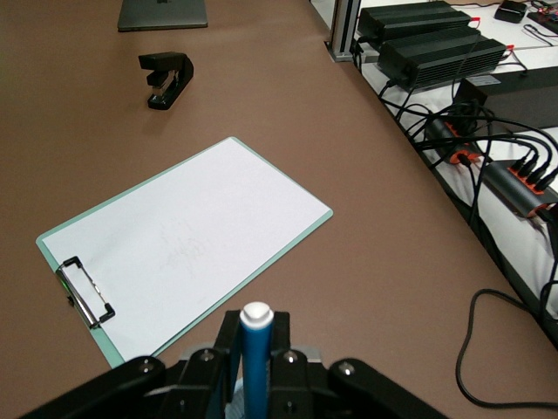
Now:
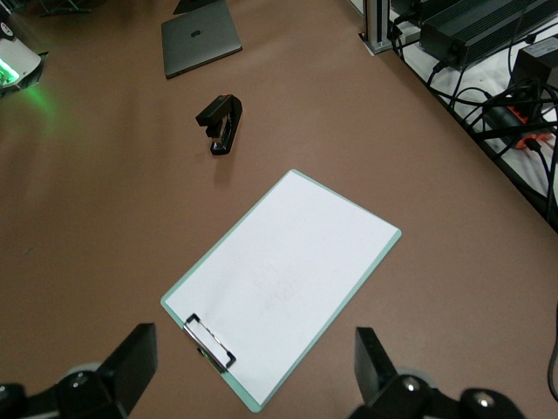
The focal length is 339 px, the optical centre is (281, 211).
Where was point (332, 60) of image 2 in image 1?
[294, 57]
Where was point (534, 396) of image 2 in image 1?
[440, 385]
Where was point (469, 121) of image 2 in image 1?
[411, 133]
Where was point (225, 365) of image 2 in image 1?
[98, 318]
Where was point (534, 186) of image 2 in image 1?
[461, 196]
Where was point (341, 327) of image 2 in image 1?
[250, 295]
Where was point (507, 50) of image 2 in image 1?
[451, 86]
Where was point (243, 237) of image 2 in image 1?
[161, 189]
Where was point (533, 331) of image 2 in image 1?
[447, 322]
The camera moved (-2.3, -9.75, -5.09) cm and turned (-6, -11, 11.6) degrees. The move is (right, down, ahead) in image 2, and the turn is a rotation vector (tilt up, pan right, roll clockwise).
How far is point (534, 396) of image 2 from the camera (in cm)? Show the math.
Same point in image 1: (440, 385)
Lens distortion: small
With the camera's turn undone = (440, 385) rotated by (6, 11, -11.6) degrees = (551, 317)
Shift in y = 317 - 396 = -79 px
Pixels from centre = 317 - 211 = 106 px
Depth = (focal length * move down - pixels from centre * move ahead) / shift = (339 * (-9.75) - 106 * (-5.09)) / (-79) = (-3305.25 - (-539.54)) / (-79) = -2765.71 / (-79) = 35.0 cm
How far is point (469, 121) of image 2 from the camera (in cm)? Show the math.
Same point in image 1: (411, 133)
Lens distortion: small
With the camera's turn undone = (411, 133) rotated by (6, 11, -11.6) degrees = (473, 50)
Shift in y = 50 - 121 = -71 px
Pixels from centre = 50 - 211 = -161 px
Depth = (focal length * move down - pixels from centre * move ahead) / shift = (339 * (-9.75) - (-161) * (-5.09)) / (-71) = (-3305.25 - 819.49) / (-71) = -4124.74 / (-71) = 58.1 cm
